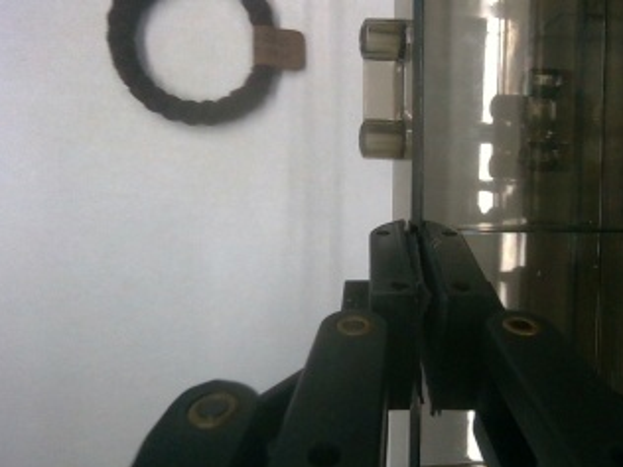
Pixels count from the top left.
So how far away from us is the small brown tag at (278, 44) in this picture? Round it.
15 cm
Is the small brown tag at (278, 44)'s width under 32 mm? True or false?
true
